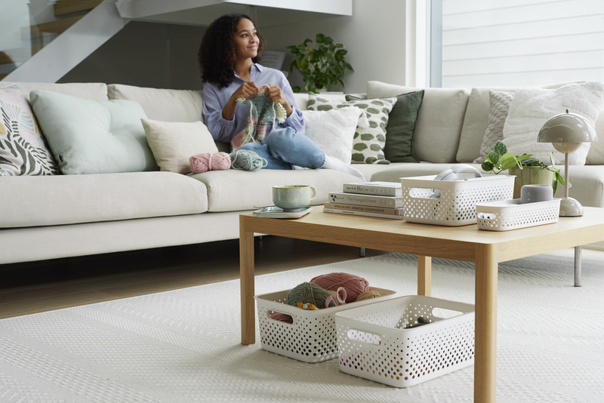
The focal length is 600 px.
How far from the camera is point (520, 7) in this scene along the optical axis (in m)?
4.14

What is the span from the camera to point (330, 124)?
3.48 meters

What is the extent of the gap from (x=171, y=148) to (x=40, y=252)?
850mm

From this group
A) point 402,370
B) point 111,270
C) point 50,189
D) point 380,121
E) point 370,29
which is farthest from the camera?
point 370,29

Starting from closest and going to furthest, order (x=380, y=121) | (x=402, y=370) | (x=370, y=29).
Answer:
(x=402, y=370), (x=380, y=121), (x=370, y=29)

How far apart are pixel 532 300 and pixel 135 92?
87.6 inches

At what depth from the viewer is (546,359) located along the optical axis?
1.54 meters

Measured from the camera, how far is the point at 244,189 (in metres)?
2.67

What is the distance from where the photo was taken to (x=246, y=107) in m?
3.28

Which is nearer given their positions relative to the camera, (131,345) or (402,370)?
(402,370)

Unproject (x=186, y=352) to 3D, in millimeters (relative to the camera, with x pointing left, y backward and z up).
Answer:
(317, -1651, -414)

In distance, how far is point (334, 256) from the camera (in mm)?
3127

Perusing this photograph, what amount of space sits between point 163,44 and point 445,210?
6.62 meters

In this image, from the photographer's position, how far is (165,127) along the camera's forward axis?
9.43ft

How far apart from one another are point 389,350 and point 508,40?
345cm

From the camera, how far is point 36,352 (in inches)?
65.1

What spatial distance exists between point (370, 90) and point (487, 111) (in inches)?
34.5

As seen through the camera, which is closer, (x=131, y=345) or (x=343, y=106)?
(x=131, y=345)

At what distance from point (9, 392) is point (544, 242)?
48.5 inches

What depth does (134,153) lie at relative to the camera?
9.26ft

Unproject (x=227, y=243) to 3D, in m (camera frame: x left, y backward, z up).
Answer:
(0.46, -3.68, -0.26)

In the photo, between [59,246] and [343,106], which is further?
[343,106]

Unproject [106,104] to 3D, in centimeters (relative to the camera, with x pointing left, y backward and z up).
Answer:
(95, -291, 47)
